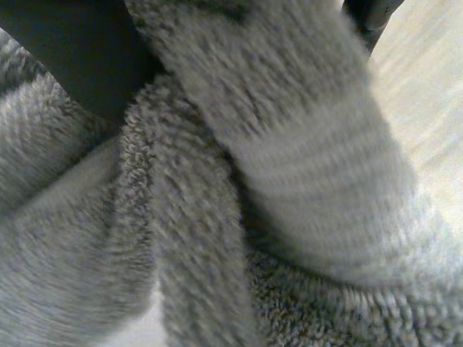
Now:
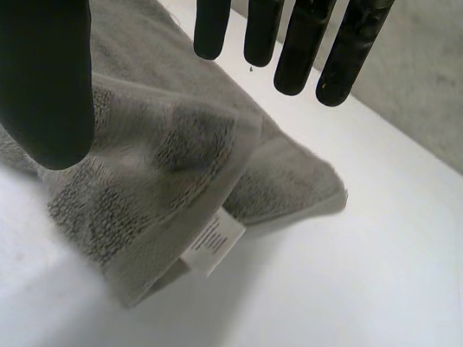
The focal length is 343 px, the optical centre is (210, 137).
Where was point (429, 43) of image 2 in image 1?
out of view
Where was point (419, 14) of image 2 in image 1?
out of view
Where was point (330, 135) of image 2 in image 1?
out of view
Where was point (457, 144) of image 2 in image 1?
out of view
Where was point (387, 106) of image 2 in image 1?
out of view
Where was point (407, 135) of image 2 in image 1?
out of view
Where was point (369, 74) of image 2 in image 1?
out of view
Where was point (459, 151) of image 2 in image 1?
out of view
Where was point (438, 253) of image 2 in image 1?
out of view
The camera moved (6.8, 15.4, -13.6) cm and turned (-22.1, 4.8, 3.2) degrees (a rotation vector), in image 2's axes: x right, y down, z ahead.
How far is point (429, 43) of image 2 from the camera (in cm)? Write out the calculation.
Match in image 1: out of view, so can't triangulate
Depth ~ 55.1 cm
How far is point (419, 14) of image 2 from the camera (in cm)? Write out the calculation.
Match in image 1: out of view, so can't triangulate
Depth ~ 54.7 cm
